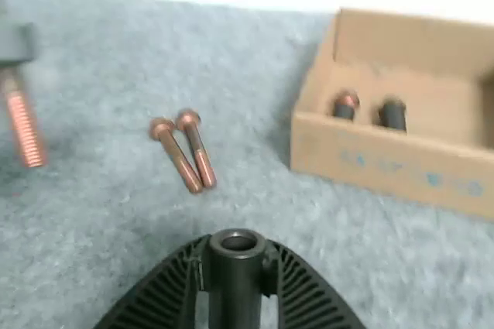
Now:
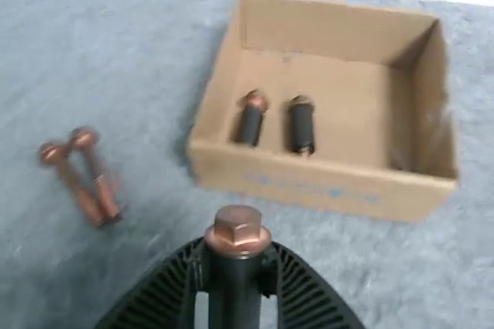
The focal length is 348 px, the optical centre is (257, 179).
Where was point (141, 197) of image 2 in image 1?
[235, 173]
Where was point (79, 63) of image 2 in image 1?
[187, 65]
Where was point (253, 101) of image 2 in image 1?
[346, 98]
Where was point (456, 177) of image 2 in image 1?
out of view
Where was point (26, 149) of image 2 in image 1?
[138, 125]
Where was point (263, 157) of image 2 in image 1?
[363, 131]
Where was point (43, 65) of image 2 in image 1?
[157, 64]
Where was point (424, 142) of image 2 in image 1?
out of view
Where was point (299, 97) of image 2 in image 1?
[390, 97]
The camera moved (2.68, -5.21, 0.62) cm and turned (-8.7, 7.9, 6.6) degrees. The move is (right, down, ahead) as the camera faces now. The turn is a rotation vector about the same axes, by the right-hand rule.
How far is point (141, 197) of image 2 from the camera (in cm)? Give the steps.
Same point in image 1: (235, 173)
Lens distortion: small
With the camera's turn undone = (235, 173) rotated by (8.7, -7.9, -6.6) degrees = (182, 125)
Shift in y = 125 − 197 = -72 px
Pixels from centre = 125 − 179 = -54 px
Depth = (focal length × move down − pixels from centre × move ahead) ÷ shift = (348 × (-5.21) − (-54) × 0.62) ÷ (-72) = (-1813.08 − (-33.48)) ÷ (-72) = -1779.6 ÷ (-72) = 24.7 cm
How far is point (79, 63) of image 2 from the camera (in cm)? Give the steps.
Same point in image 1: (187, 65)
Lens distortion: small
With the camera's turn undone = (187, 65) rotated by (8.7, -7.9, -6.6) degrees = (111, 9)
Shift in y = 9 − 63 = -54 px
Pixels from centre = 9 − 179 = -170 px
Depth = (focal length × move down − pixels from centre × move ahead) ÷ shift = (348 × (-5.21) − (-170) × 0.62) ÷ (-54) = (-1813.08 − (-105.4)) ÷ (-54) = -1707.68 ÷ (-54) = 31.6 cm
